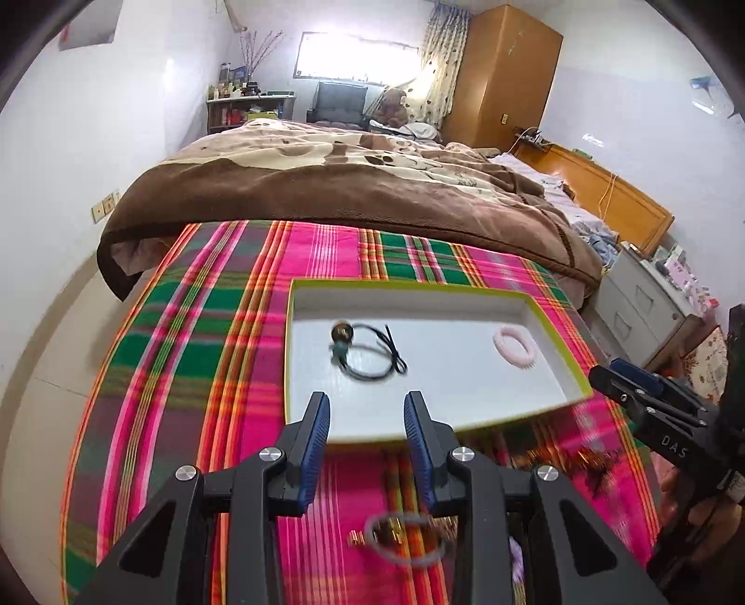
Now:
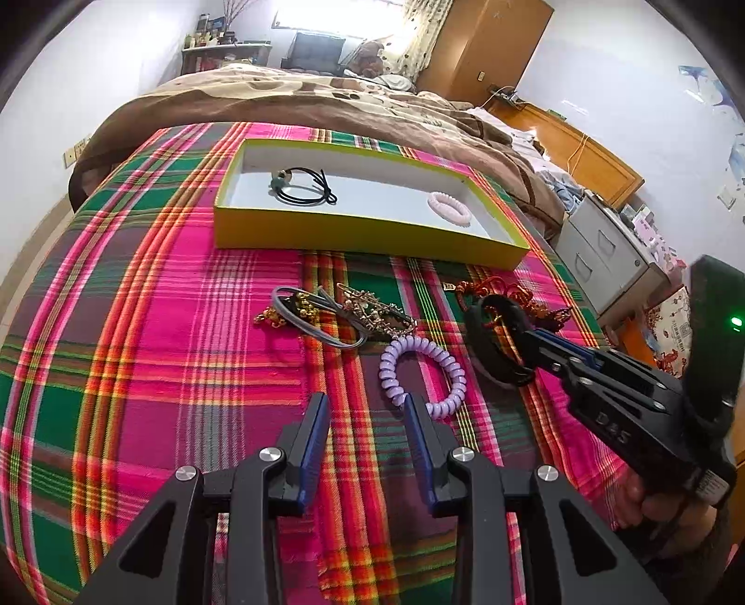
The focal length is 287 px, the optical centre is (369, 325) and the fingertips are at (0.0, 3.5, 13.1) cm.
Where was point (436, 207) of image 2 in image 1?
[502, 349]
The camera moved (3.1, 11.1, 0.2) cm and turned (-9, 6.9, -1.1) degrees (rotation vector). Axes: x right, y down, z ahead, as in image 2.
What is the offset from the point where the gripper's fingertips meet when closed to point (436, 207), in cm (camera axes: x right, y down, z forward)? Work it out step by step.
Match in image 1: (502, 349)
Lens distortion: too large to triangulate
Depth by eye ≈ 28.6 cm
Right of the camera ≈ 7.3 cm
Down from the camera ≈ -12.8 cm
From the fingertips = (right, down, depth) − fingertips = (7.3, -12.8, 28.6) − (0.0, 3.5, 13.1) = (7.3, -16.3, 15.5) cm
Would the fingertips close on that exact spot? no
